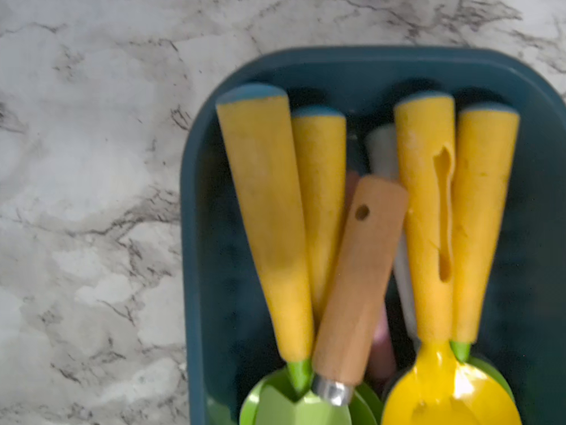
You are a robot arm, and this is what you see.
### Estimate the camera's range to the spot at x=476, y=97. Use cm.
16.6cm.

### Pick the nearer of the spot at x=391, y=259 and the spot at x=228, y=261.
The spot at x=391, y=259.

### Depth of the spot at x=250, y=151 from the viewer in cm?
14.1cm.

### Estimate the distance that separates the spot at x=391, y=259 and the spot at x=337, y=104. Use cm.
7.4cm.

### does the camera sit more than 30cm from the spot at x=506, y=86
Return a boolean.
False

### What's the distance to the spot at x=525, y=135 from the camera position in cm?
16.6cm.

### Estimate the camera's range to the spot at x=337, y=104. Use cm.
18.3cm.

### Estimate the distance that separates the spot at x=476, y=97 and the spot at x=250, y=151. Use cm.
10.5cm.

